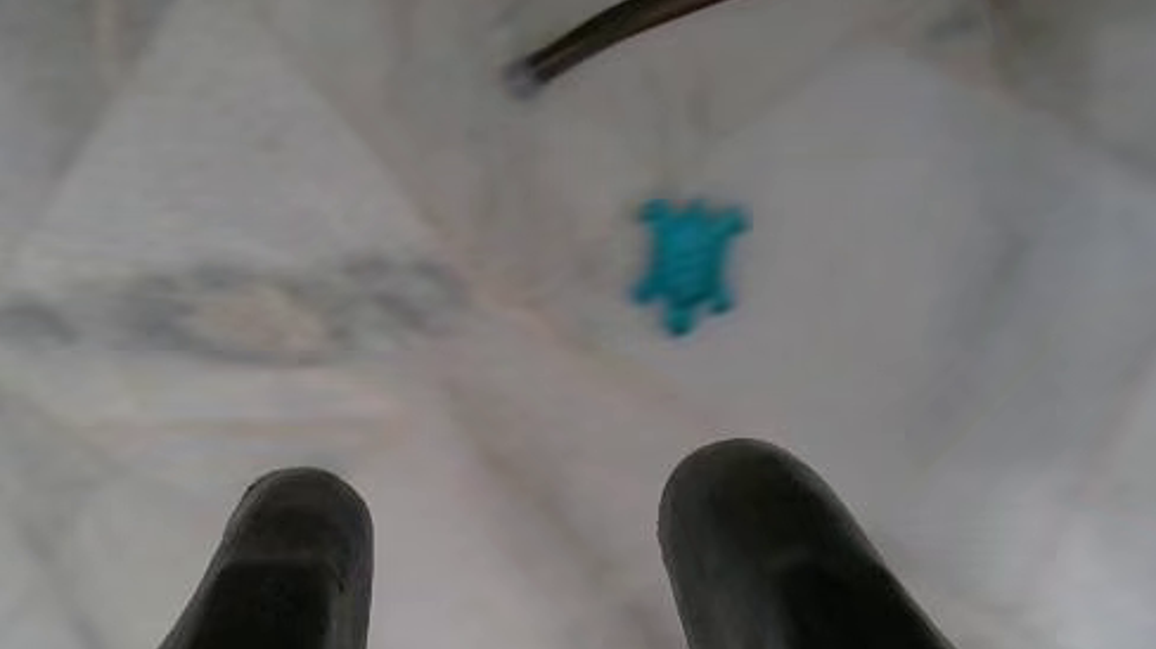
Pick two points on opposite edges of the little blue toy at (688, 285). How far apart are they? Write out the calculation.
Real size ~ 9.0 cm
Edges: (684, 336), (696, 201)
Size in the image = sqrt((696 - 684)**2 + (336 - 201)**2) = 136 px
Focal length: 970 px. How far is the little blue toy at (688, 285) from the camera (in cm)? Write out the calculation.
Depth = focal length * real size / size in the image = 970 * 9.0 / 136 = 64.2 cm
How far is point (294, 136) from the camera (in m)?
0.704
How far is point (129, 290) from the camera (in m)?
0.731
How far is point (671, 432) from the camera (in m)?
0.645
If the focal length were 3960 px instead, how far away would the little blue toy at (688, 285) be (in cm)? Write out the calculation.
Depth = focal length * real size / size in the image = 3960 * 9.0 / 136 = 262.1 cm
